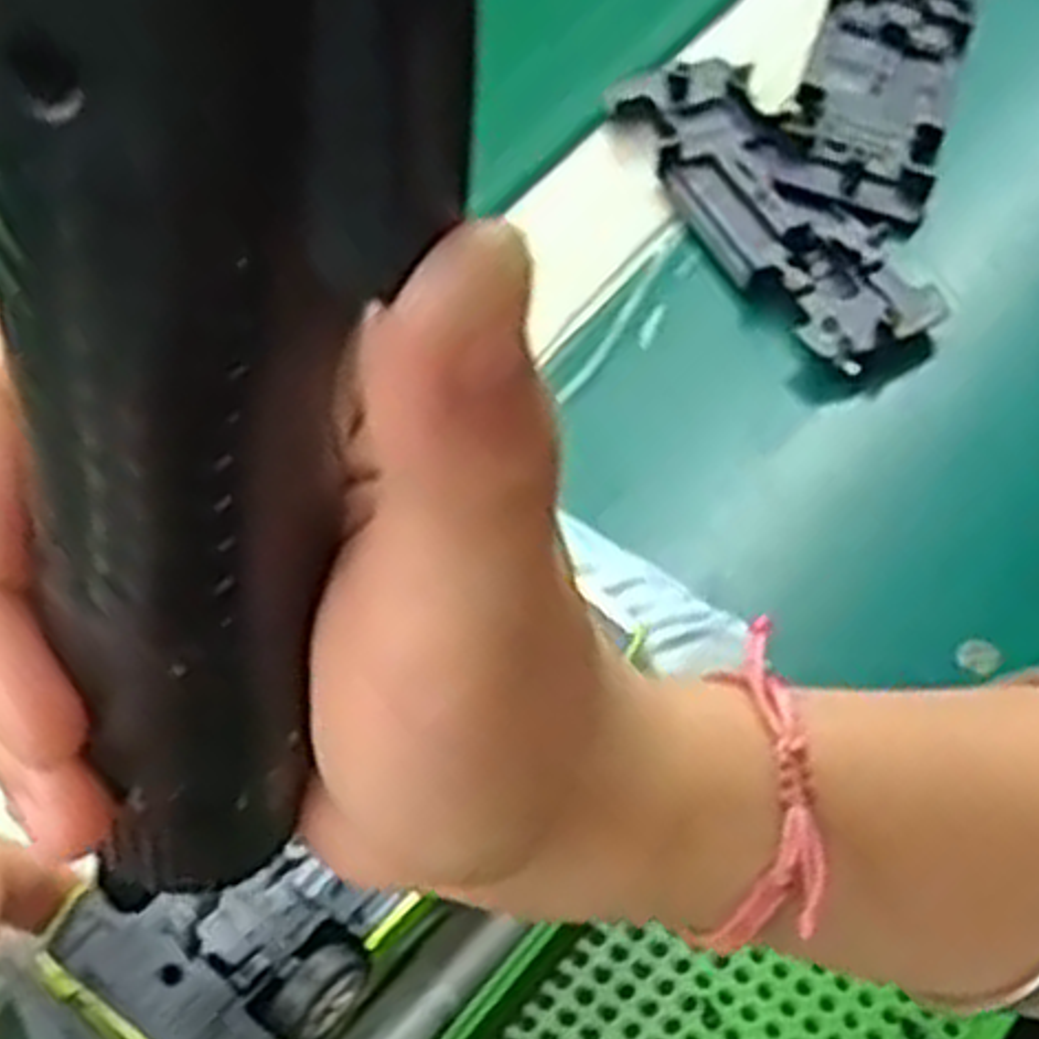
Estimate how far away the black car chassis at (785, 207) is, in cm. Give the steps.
Edges: (663, 68), (889, 356)
True size ≈ 10.8 cm
Size in pixels = √((889 - 663)² + (356 - 68)²) = 366 px
Focal length ≈ 1620 px
Distance from the camera = focal length · true size / size in pixels = 1620 · 10.8 / 366 = 47.8 cm
